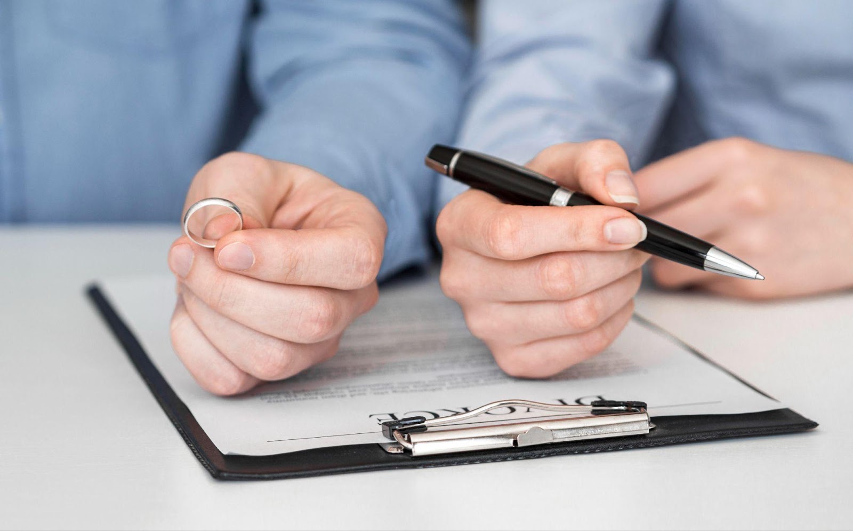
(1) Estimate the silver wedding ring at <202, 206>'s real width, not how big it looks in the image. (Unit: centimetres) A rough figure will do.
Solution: About 2 centimetres
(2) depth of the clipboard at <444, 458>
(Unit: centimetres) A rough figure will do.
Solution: About 36 centimetres
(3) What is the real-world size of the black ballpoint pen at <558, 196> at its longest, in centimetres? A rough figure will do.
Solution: About 15 centimetres
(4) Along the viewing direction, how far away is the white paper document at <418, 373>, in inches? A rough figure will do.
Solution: About 17 inches
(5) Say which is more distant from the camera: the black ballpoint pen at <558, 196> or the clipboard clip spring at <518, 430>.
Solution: The black ballpoint pen
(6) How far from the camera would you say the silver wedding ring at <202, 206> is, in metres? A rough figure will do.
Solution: About 0.39 metres
